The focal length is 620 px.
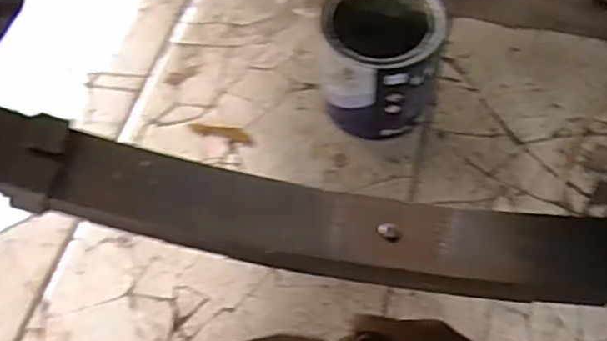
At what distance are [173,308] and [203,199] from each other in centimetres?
28.4

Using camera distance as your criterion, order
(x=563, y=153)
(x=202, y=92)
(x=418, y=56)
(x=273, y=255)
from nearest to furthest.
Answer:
(x=273, y=255)
(x=418, y=56)
(x=563, y=153)
(x=202, y=92)

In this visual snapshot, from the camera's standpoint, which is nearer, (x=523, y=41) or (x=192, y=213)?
(x=192, y=213)

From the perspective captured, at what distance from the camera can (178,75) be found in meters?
0.89

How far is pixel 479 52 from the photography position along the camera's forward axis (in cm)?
87.2

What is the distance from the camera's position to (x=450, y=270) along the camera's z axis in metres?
0.48

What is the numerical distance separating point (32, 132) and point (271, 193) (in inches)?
7.06

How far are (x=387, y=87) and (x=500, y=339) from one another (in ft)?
1.03

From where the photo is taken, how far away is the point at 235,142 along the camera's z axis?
834 mm

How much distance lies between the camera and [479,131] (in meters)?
0.81

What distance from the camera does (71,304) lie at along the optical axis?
0.75 m

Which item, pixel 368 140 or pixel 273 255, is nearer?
pixel 273 255

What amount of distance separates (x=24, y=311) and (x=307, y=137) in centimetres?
39.4

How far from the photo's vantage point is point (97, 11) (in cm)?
92.2

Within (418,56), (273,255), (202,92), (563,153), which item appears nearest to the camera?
(273,255)

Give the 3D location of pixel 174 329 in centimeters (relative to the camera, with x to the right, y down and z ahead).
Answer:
(-14.7, 18.3, 72.1)

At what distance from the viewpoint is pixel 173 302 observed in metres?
0.74

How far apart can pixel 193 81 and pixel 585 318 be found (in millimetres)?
595

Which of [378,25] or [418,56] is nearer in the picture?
[418,56]

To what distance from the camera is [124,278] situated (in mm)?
754

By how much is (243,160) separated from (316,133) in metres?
0.10

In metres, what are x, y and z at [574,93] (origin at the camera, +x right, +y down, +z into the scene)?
(0.368, -0.104, 0.817)

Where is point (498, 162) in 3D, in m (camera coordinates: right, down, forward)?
(0.252, -0.010, 0.786)
